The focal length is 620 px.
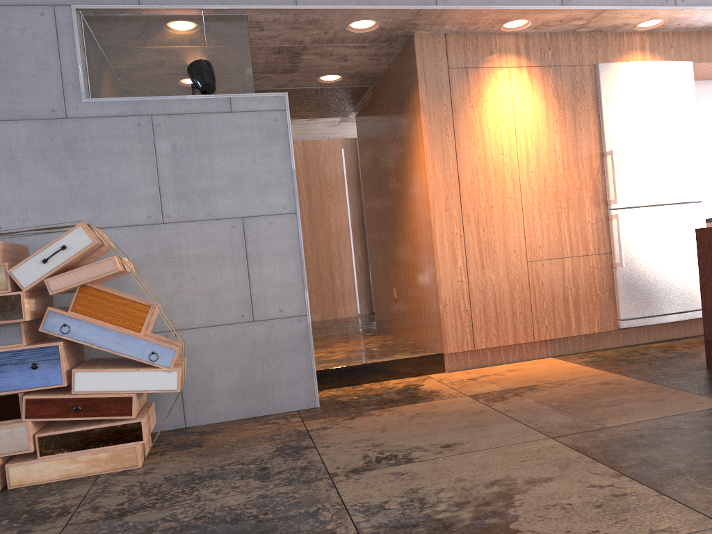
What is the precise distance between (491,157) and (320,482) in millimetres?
3203

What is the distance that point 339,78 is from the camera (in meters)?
5.82

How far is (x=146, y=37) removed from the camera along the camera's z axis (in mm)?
4034

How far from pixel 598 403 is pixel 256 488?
202cm

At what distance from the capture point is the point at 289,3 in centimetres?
415

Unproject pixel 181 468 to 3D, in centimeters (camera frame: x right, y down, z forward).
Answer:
(-102, 96, 313)

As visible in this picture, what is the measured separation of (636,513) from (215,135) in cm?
326

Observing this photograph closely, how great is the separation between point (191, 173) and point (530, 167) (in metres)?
2.72

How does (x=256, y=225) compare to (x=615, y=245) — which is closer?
(x=256, y=225)

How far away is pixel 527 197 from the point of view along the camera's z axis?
5108 mm

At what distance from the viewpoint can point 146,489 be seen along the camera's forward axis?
2.87m

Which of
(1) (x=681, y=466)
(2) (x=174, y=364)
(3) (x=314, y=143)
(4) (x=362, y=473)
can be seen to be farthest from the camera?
(3) (x=314, y=143)

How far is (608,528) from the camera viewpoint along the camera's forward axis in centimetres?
203

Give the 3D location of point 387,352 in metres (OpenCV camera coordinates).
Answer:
(0.05, 0.62, 5.29)

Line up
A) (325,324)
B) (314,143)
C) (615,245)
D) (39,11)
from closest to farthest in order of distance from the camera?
(39,11)
(615,245)
(325,324)
(314,143)

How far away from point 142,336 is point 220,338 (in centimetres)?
80

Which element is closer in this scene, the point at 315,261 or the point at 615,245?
the point at 615,245

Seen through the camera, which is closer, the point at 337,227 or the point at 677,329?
the point at 677,329

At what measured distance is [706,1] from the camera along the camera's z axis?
4937mm

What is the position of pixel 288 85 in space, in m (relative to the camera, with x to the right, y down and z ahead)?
(-0.89, -1.87, 5.89)

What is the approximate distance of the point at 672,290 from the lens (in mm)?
5372

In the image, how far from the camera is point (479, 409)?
12.2 feet

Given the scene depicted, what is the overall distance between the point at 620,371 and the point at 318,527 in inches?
114
